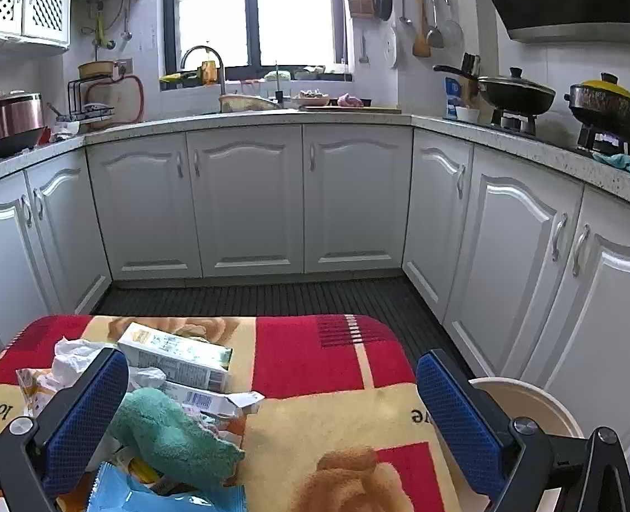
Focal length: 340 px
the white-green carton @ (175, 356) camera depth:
1.0 feet.
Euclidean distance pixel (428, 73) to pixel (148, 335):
5.7 feet.
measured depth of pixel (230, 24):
5.5 feet.
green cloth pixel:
(175, 439)
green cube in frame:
False.
